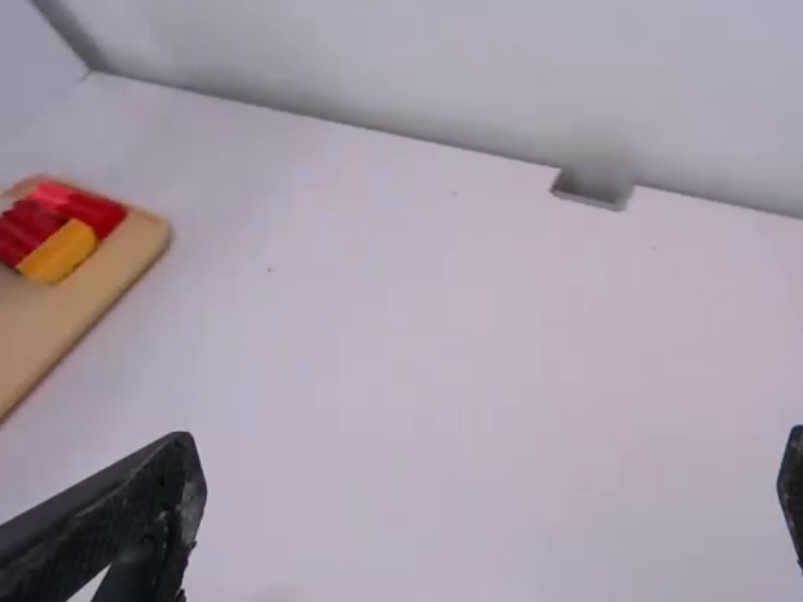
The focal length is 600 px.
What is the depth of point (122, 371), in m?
0.473
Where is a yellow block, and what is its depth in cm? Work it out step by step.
Position in the image: (72, 243)
Opposite edges: (47, 240), (71, 270)
Apparent size = √((71 - 47)² + (270 - 240)²) = 38 px
Actual size ≈ 3.5 cm
Depth = focal length · actual size / apparent size = 600 · 3.5 / 38 = 55.3 cm
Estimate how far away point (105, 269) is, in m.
0.551
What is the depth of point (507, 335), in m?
0.423
